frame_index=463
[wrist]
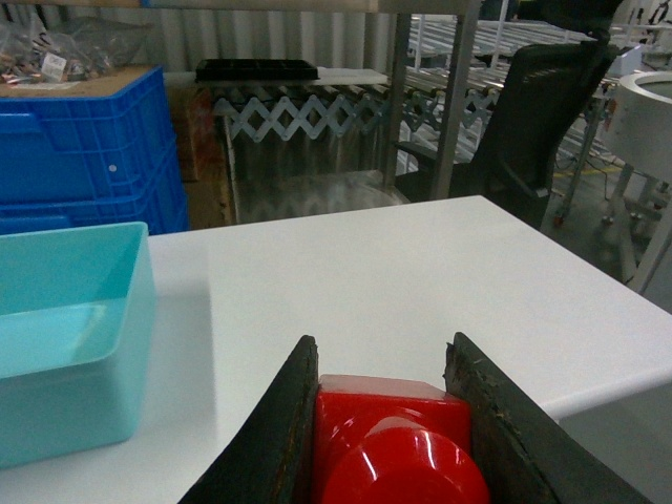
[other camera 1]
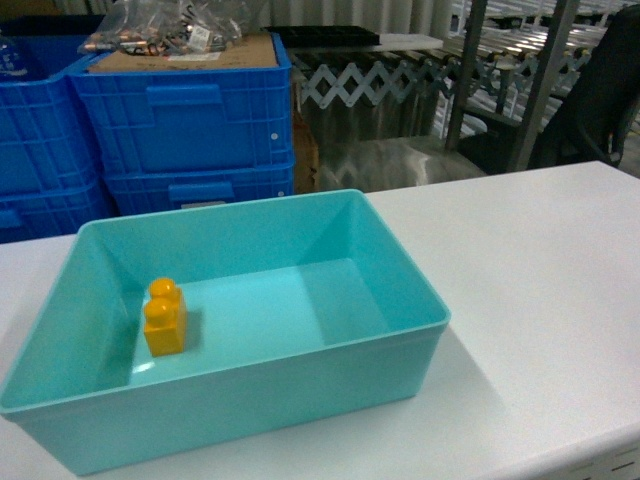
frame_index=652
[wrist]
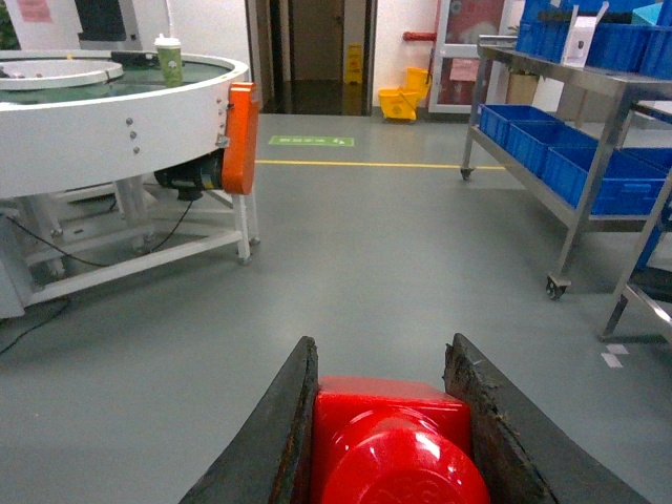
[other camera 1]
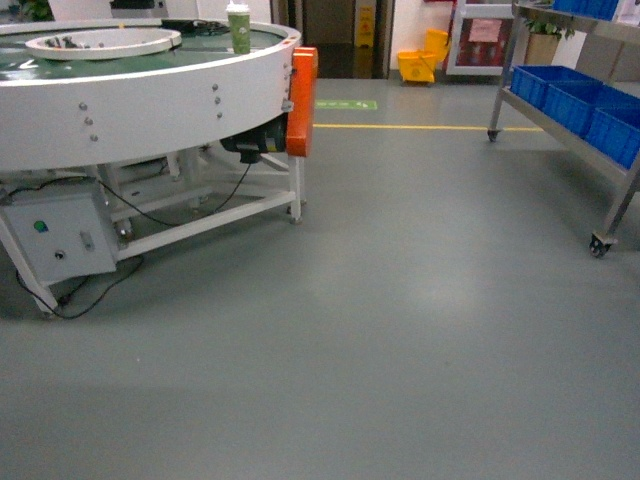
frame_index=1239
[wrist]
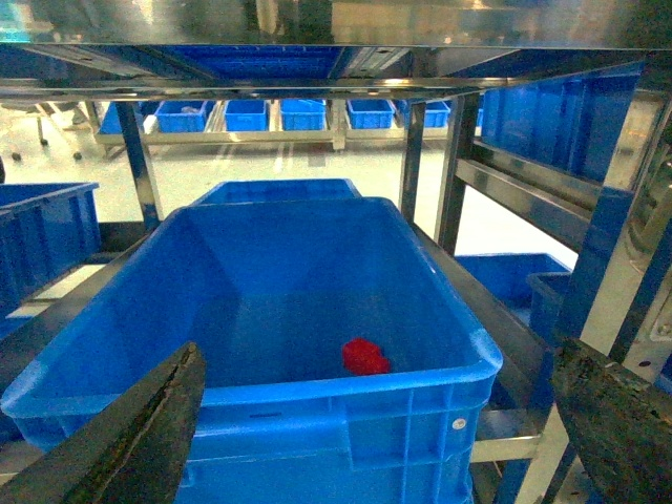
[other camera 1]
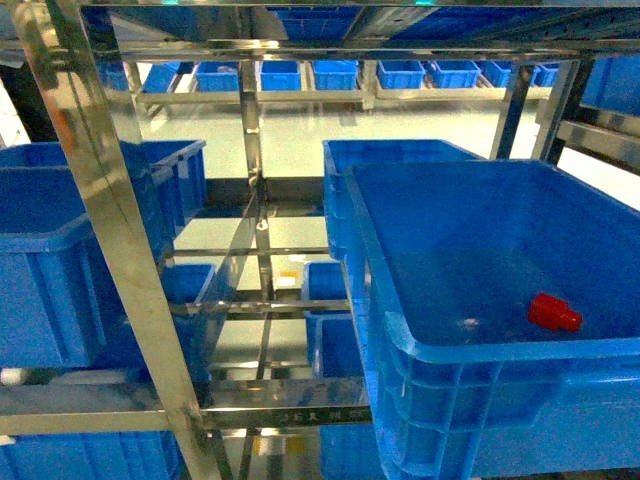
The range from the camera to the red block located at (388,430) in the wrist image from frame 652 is 7.2 centimetres.
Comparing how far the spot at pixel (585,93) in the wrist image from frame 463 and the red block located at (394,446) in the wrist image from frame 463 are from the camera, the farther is the spot at pixel (585,93) in the wrist image from frame 463.
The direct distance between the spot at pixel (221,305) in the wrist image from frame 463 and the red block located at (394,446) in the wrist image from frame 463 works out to 49.4 centimetres.
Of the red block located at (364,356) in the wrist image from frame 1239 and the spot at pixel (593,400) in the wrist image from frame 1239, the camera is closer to the spot at pixel (593,400) in the wrist image from frame 1239.
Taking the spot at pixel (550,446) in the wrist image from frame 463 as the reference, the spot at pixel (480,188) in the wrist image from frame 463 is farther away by 130.7 centimetres.
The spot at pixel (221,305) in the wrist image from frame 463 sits 53.3 centimetres from the camera.
